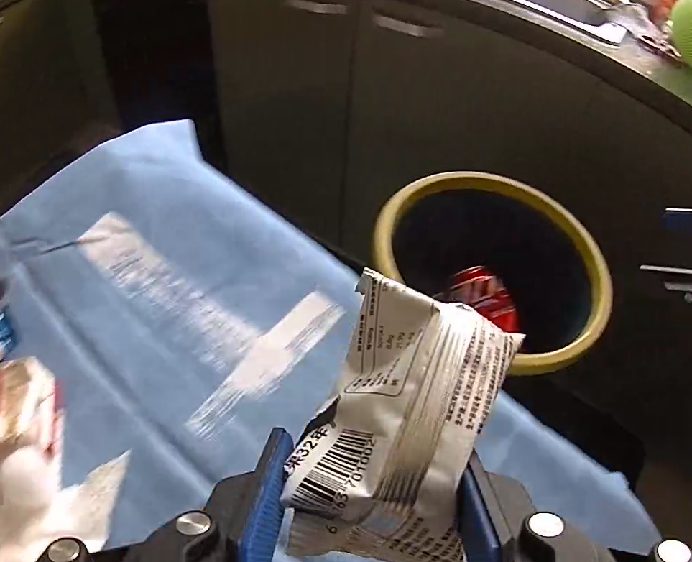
Query: How far off is pixel (111, 425) from whoever took this picture? Use inches.
Result: 8.9
Query: How far off is pixel (62, 58) from whoever took this picture? Use inches.
Result: 49.9
Query: How far off is pixel (643, 134) from whoever took this picture? Use inches.
Result: 19.4
Query: How far off is pixel (637, 167) from whoever took this picture? Use inches.
Result: 20.8
Query: How far off is pixel (637, 159) from whoever took this picture? Use inches.
Result: 20.6
Query: How far off is pixel (130, 180) from whoever took this picture? Use inches.
Result: 13.3
